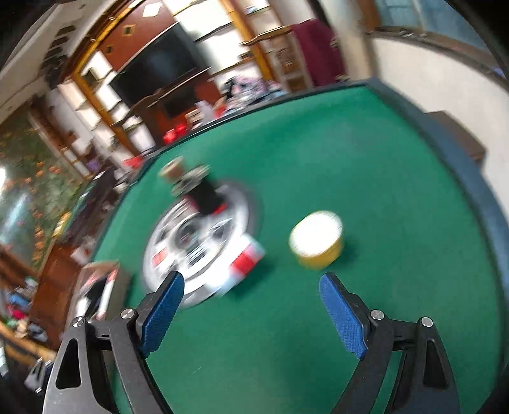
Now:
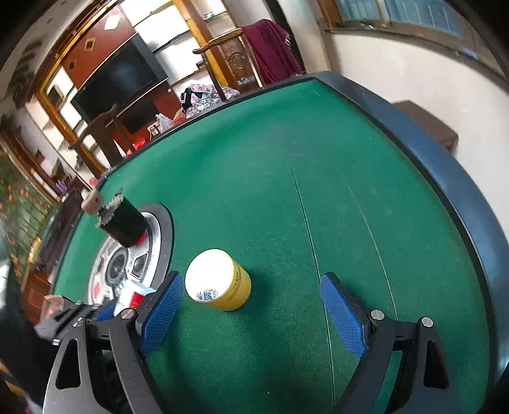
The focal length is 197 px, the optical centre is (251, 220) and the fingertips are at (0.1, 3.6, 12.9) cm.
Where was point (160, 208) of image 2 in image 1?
[237, 183]
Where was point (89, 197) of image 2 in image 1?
[173, 163]
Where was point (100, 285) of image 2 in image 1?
[166, 252]
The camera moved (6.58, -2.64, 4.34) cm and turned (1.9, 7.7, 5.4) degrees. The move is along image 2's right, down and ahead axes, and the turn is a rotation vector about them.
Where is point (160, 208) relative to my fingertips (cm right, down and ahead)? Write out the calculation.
Same point in image 1: (237, 183)
Lens distortion: too large to triangulate
Estimated depth ≈ 27.2 cm
Right of the camera ≈ -13.6 cm
Down from the camera ≈ -1.9 cm
From the fingertips = (right, down, depth) - fingertips = (-13.6, -1.9, 27.2) - (0.1, 3.6, 12.9) = (-13.7, -5.5, 14.3) cm
Between the fingers? no
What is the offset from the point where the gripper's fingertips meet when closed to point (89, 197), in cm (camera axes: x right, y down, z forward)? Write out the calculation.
Same point in image 1: (173, 163)
Lens distortion: too large to triangulate
Estimated depth ≈ 19.2 cm
Right of the camera ≈ -21.3 cm
Down from the camera ≈ -3.0 cm
From the fingertips = (right, down, depth) - fingertips = (-21.3, -3.0, 19.2) - (0.1, 3.6, 12.9) = (-21.4, -6.6, 6.3) cm
Between the fingers? no
